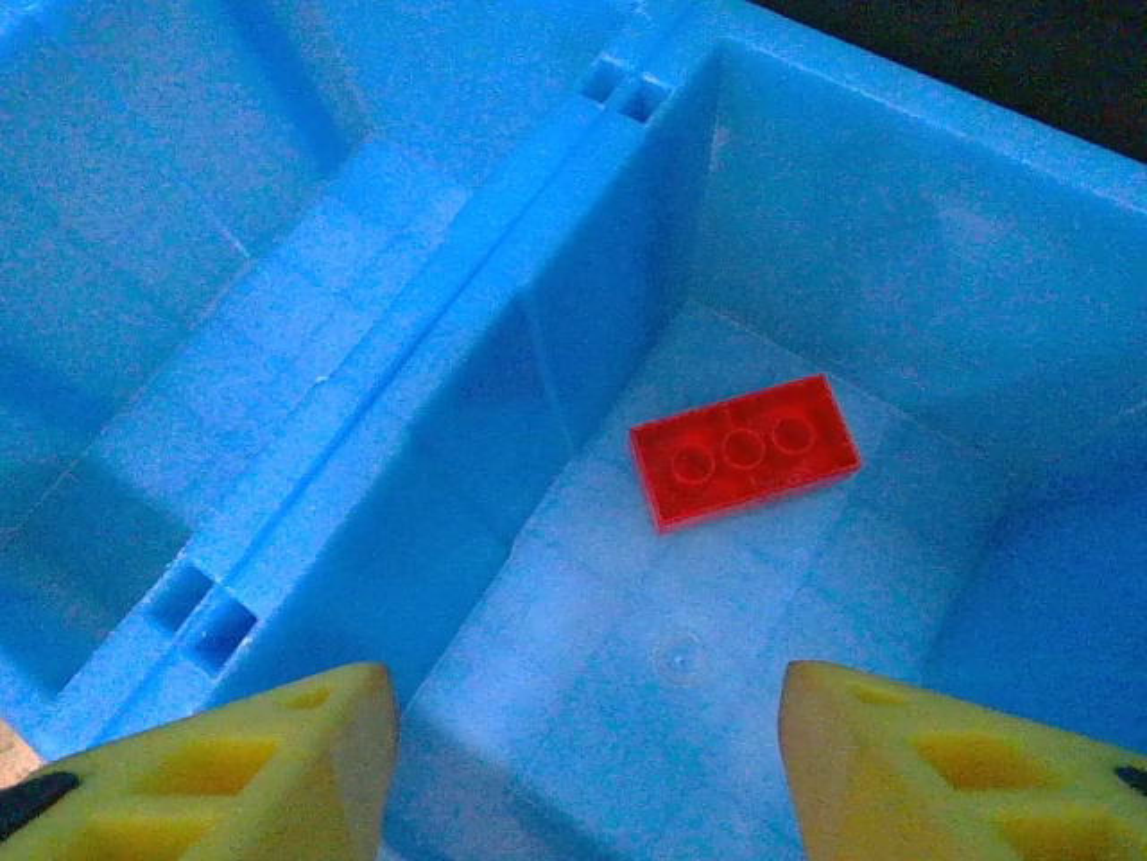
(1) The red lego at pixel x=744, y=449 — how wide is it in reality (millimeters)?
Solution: 33 mm
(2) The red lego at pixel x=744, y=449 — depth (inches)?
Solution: 8.5 in
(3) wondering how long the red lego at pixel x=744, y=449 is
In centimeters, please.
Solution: 6.5 cm
